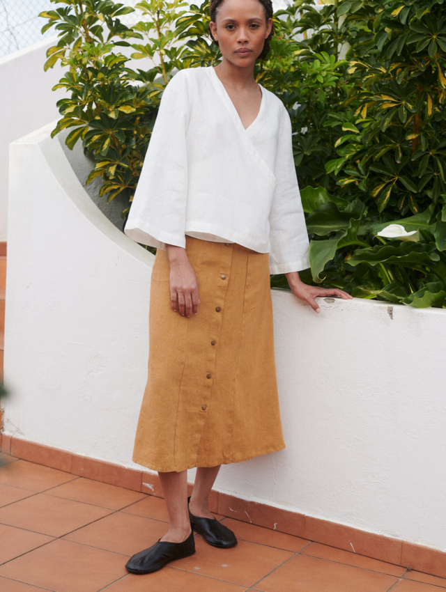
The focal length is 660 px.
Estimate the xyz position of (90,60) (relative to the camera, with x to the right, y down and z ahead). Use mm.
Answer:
(-558, -994, 2805)

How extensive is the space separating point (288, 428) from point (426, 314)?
650mm

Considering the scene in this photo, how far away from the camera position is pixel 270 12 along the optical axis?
2.04m

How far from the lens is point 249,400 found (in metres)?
2.20

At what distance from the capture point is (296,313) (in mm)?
2299

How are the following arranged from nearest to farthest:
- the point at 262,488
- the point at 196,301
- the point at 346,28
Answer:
the point at 196,301
the point at 262,488
the point at 346,28

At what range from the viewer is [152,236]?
1.96 meters

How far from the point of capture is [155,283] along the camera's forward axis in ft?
6.82

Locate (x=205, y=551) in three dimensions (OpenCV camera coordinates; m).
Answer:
(-0.06, 0.85, 2.21)

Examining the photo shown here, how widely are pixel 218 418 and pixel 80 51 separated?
174 cm

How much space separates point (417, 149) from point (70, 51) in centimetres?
152

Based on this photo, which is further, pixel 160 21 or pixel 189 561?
pixel 160 21

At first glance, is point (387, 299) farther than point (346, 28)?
No

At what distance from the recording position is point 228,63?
2.06 m

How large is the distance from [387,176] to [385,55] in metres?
0.43

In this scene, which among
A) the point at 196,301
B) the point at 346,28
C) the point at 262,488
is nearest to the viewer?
the point at 196,301

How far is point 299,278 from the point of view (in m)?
2.29

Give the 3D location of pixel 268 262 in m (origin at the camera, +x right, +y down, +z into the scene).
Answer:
(0.15, -0.11, 2.25)

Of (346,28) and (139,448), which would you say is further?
(346,28)

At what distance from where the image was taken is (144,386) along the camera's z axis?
2.59 meters

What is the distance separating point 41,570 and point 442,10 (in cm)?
218

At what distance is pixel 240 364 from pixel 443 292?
0.68 m

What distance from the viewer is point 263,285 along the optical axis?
2.19 m
